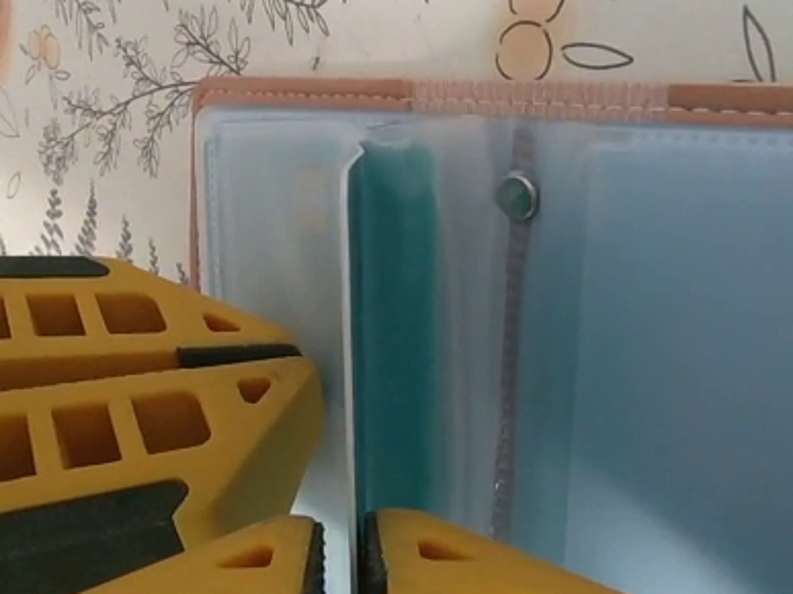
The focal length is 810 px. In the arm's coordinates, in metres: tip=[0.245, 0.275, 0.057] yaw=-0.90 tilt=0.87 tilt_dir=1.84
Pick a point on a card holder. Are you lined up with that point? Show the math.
Card holder: pixel (718, 404)
Where the gripper would land if it went straight down: (537, 460)
Offset right in the image ≈ 0.025 m
Offset up in the image ≈ 0.014 m
Image right, in the arm's axes = (cos(yaw), sin(yaw)) = (cos(-0.90), sin(-0.90)) = (0.622, -0.783)
Image up, in the arm's axes = (-sin(yaw), cos(yaw)) = (0.783, 0.622)
Move = offset right × image right + offset up × image up = 0.025 × (0.622, -0.783) + 0.014 × (0.783, 0.622) = (0.027, -0.011) m
Target = tip + move = (0.245, 0.275) + (0.027, -0.011) = (0.272, 0.264) m
Distance to move = √(0.027² + (-0.011)²) = 0.029 m
Lined up (within 0.02 m)? 0.029 ≥ 0.02, so no
